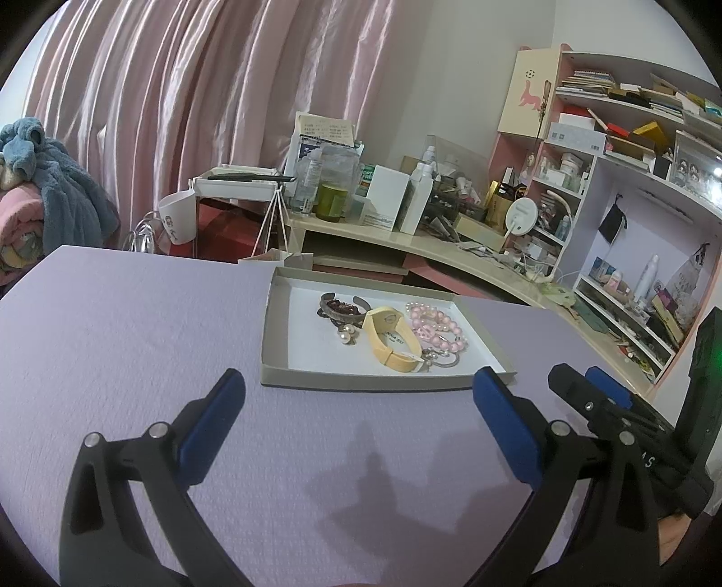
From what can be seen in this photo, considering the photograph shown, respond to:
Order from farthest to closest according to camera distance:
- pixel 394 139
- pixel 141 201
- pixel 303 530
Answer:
pixel 394 139, pixel 141 201, pixel 303 530

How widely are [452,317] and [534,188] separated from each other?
3.079ft

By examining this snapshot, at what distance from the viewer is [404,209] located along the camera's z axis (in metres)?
0.861

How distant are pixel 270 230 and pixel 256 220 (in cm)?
16.3

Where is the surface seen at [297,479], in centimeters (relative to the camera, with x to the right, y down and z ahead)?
(-4.4, 13.0, 16.2)

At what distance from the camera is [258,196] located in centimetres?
58.7

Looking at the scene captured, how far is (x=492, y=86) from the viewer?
0.941 meters

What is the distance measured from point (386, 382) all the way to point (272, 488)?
5.55 inches

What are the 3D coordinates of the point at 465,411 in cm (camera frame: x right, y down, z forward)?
(11.2, 12.3, 26.2)

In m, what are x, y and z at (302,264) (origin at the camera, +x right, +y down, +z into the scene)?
(-0.148, -0.080, 0.701)

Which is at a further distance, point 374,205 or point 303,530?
point 374,205

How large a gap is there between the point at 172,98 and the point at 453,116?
113.0 centimetres

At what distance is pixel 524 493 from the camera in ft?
0.574

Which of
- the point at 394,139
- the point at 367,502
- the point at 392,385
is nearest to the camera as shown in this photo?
the point at 367,502

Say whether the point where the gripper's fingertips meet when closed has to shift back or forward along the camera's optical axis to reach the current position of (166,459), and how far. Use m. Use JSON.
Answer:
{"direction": "back", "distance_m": 0.084}

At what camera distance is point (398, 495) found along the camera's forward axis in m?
0.168

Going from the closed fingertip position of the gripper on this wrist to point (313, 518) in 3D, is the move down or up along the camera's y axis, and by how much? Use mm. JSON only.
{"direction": "down", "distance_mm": 113}

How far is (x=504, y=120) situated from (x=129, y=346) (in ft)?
5.037

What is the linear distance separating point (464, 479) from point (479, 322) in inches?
9.83

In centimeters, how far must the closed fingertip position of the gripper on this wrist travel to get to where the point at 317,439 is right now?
10.9

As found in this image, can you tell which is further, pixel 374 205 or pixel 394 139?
pixel 394 139

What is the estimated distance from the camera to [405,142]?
1025mm

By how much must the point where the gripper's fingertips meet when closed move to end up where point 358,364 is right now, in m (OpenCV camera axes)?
(-0.001, 0.038, 0.157)

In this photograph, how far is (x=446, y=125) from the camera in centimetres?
101.6

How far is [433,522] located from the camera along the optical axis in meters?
0.150

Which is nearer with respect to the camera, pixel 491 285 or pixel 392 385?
pixel 392 385

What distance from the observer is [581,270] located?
0.894 m
